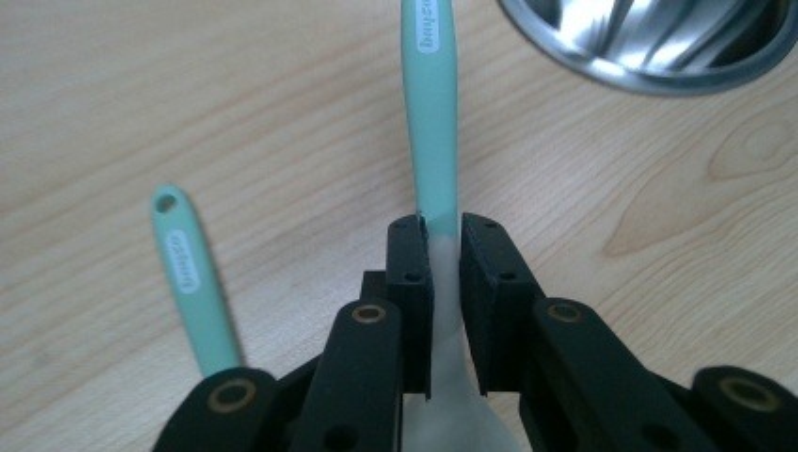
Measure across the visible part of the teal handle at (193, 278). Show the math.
True size ≈ 1.5 cm
Endpoints: (170, 286), (214, 271)
Apparent size = √((214 - 170)² + (286 - 271)²) = 46 px
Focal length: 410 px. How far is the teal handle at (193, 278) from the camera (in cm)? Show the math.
Distance from the camera = focal length × true size / apparent size = 410 × 1.5 / 46 = 13.4 cm
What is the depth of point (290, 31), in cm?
18.2
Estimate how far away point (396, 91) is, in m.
0.171
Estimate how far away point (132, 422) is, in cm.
12.8
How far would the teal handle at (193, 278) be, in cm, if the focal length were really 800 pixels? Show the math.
Distance from the camera = focal length × true size / apparent size = 800 × 1.5 / 46 = 26.1 cm
